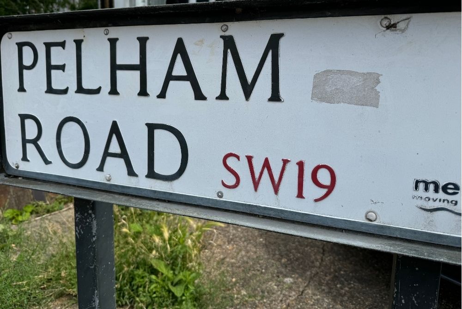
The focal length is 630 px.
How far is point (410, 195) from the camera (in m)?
0.788
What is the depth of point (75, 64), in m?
1.001
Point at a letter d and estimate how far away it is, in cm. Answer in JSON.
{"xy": [151, 152], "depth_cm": 95.0}
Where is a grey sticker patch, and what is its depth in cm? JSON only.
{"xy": [346, 87], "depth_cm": 80.4}
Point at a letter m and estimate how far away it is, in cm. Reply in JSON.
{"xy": [242, 72], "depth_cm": 86.7}
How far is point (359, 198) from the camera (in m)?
0.816
